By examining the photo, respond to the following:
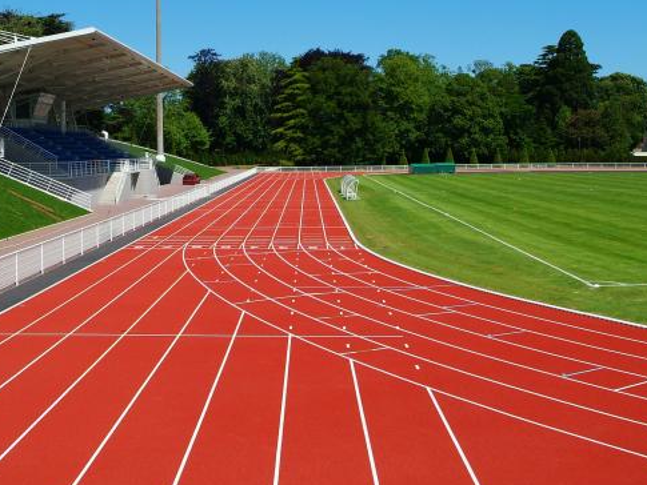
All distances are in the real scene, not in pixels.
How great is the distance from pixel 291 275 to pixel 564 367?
33.5 ft

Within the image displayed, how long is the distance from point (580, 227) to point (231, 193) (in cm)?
2820

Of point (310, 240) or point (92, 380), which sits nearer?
point (92, 380)

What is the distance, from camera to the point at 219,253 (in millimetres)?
25784

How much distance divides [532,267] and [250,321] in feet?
33.1

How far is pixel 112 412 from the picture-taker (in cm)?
1037

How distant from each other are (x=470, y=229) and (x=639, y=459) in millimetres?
22035

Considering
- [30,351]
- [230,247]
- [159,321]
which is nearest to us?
[30,351]

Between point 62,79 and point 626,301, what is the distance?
141 feet

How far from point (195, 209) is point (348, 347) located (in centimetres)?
2939

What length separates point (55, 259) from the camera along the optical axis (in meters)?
22.6

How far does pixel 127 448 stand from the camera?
9091mm

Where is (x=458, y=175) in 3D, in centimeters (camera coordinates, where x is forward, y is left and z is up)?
(7746, -1329, 671)

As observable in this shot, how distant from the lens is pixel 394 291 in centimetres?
1927

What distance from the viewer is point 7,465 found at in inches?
338

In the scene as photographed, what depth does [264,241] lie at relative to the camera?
29210mm

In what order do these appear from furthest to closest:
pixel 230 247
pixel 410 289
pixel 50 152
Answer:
pixel 50 152 → pixel 230 247 → pixel 410 289

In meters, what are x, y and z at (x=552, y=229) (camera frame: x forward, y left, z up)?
(31.45, -9.09, 0.53)

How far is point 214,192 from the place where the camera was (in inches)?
2099

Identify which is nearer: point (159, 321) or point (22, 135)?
point (159, 321)

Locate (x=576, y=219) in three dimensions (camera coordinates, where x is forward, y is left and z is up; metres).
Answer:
(34.71, -11.07, 1.05)

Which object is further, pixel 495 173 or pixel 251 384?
pixel 495 173

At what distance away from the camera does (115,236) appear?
29.2 m
